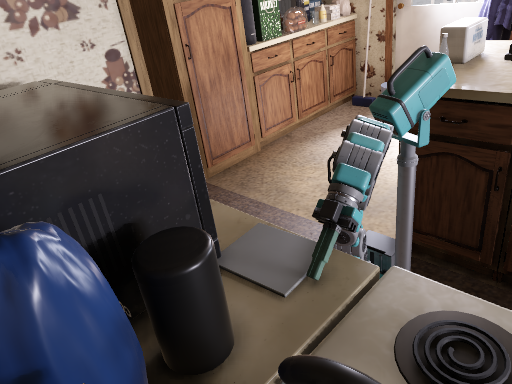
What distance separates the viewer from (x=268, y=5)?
3406 mm

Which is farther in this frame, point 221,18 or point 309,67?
point 309,67

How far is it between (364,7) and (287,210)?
2.612 m

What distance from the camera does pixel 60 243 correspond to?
41.8 centimetres

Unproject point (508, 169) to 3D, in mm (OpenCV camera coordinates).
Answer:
(1027, -92, 1673)

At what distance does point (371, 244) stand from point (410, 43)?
125.83 inches

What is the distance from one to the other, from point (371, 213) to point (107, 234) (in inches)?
85.69

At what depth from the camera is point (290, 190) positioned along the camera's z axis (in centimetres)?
301.4

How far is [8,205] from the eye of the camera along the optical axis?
542mm

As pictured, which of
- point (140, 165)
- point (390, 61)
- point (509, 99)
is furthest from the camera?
point (390, 61)

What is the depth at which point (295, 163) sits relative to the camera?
3.412 meters

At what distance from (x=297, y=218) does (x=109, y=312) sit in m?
2.262

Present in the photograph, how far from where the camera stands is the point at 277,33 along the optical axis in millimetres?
3560

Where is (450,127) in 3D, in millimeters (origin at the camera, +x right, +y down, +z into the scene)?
(828, -275, 1750)

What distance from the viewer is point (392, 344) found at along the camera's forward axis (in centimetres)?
63.8

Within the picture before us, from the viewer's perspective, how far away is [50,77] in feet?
4.111

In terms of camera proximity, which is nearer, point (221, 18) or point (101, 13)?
point (101, 13)

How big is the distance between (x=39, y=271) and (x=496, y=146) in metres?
1.769

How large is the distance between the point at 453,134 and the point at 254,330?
1.438m

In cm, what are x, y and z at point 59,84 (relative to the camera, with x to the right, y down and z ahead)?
(-48.8, -26.7, 102.0)

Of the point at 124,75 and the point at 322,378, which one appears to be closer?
the point at 322,378

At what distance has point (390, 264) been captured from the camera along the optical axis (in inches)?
60.06

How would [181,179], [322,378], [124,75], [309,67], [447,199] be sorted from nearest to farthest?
[322,378]
[181,179]
[124,75]
[447,199]
[309,67]
